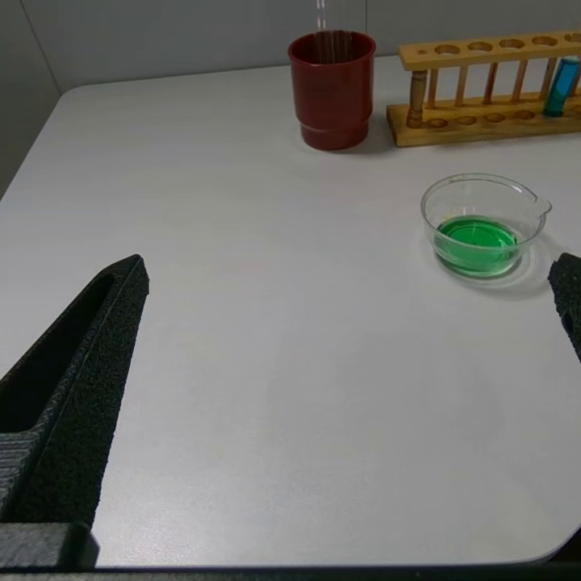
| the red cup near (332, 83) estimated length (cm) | 11.3 |
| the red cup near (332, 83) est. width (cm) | 7.3 |
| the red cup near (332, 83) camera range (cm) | 46.3 |
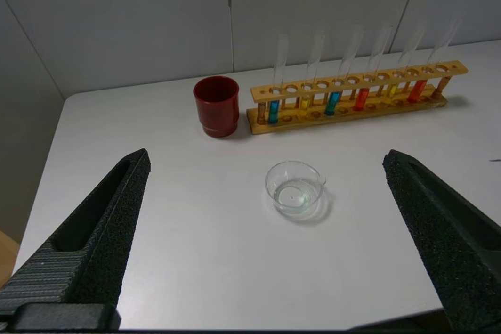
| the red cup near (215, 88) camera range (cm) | 57.1 |
